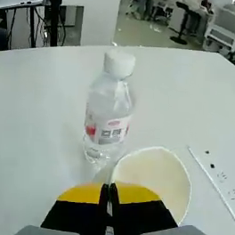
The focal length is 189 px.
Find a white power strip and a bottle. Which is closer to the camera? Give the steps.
White power strip: at (231, 206), depth ≈ 24.2 cm
Bottle: at (107, 111), depth ≈ 21.8 cm
Depths: 21.8 < 24.2
Closer to the camera: bottle
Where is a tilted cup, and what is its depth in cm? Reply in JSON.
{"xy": [156, 180], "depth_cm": 13.8}
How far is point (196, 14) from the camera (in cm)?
323.4
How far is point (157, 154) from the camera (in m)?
0.146
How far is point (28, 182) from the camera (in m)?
0.249
